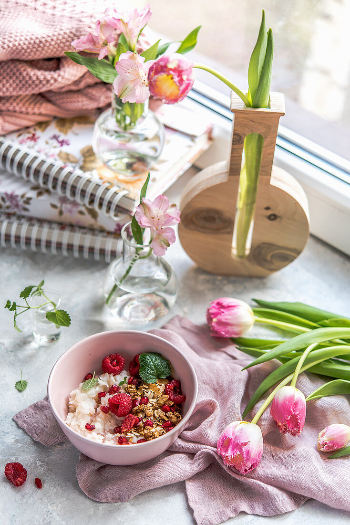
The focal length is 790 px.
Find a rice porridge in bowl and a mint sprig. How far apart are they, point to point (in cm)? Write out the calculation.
Rice porridge in bowl: at (127, 401), depth ~ 67.6 cm
Mint sprig: at (153, 367), depth ~ 70.8 cm
Offset across the image ~ 3.3 cm
Depth offset = 70.8 - 67.6 = 3.2 cm
Straight-line distance = sqrt(offset across the image**2 + depth offset**2) = sqrt(3.3**2 + 3.2**2) = 4.6 cm
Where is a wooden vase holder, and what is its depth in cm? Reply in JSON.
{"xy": [223, 198], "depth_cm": 81.0}
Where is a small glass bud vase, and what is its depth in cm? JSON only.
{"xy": [139, 284], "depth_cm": 81.0}
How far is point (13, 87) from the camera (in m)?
0.852
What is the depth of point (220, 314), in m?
0.774
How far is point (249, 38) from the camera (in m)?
1.024
